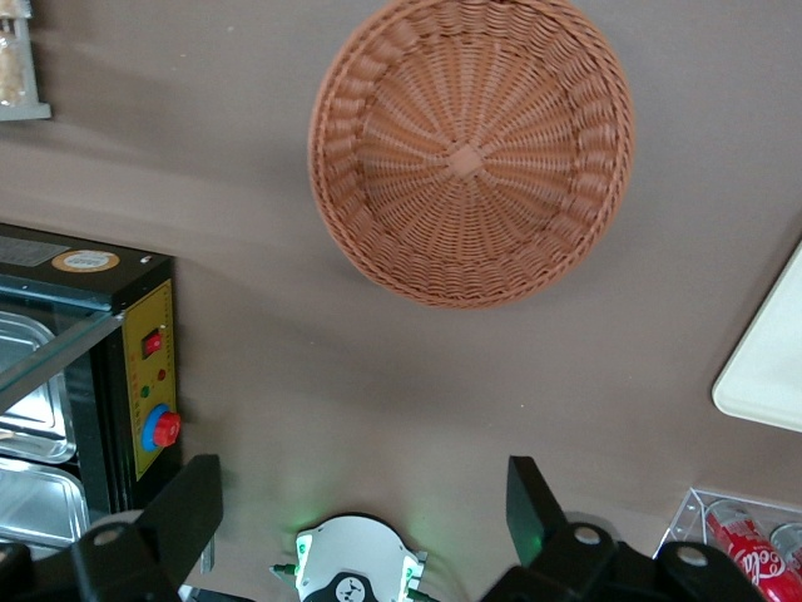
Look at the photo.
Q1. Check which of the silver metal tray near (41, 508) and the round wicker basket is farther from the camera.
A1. the silver metal tray

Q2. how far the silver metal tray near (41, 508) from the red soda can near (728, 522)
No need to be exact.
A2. approximately 87 cm

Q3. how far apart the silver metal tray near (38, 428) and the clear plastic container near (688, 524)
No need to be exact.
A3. approximately 84 cm

